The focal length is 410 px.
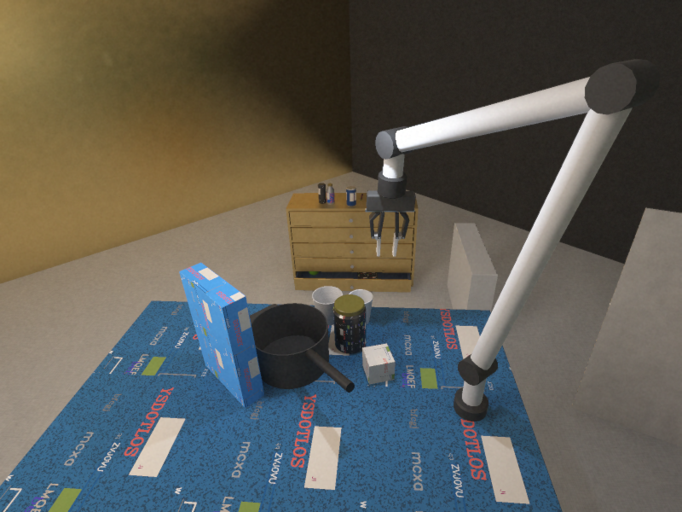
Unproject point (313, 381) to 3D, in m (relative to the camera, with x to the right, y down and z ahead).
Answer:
(-0.069, 0.315, 1.013)

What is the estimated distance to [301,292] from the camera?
296.6 centimetres

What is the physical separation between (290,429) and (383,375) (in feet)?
0.832

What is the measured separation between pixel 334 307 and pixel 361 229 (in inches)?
68.75

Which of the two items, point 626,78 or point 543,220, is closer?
point 626,78

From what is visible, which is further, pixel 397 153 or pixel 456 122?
pixel 397 153

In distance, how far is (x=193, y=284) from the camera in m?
0.885

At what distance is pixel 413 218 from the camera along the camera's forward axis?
268.9cm

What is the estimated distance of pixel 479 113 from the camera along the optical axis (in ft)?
2.095

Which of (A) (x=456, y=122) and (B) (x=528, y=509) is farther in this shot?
(B) (x=528, y=509)

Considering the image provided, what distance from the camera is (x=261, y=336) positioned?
109.4cm

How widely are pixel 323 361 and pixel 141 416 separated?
0.451 meters

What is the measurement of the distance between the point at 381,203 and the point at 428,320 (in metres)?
0.459

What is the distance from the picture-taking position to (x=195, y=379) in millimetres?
1036

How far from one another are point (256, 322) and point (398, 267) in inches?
76.29

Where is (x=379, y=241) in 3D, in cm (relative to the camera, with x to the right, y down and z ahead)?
(9.3, -3.4, 97.1)

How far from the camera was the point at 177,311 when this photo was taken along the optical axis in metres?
1.282

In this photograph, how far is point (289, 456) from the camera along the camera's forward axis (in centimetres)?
84.2

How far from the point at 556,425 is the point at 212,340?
1776 mm

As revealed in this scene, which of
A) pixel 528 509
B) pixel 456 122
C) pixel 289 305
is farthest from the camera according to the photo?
pixel 289 305

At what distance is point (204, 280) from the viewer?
35.04 inches

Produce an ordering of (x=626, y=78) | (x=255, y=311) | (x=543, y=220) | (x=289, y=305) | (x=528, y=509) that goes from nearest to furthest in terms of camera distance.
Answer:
(x=626, y=78)
(x=543, y=220)
(x=528, y=509)
(x=289, y=305)
(x=255, y=311)

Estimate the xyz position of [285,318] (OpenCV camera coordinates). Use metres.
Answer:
(-0.155, 0.174, 1.127)
